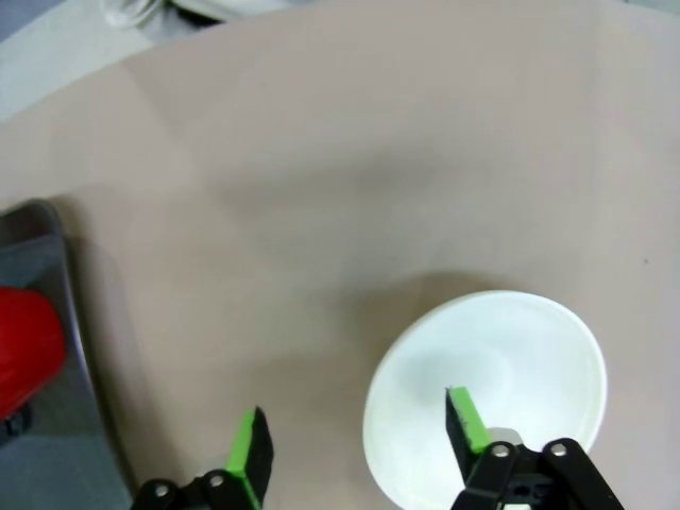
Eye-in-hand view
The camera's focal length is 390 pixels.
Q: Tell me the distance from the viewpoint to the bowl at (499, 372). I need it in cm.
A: About 19.4 cm
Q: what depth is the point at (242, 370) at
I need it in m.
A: About 0.197 m
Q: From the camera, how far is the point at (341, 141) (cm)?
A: About 18.5 cm
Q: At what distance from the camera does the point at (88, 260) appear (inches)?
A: About 7.3 in
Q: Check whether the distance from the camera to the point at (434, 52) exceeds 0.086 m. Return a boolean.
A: True
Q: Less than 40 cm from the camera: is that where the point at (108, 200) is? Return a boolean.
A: True
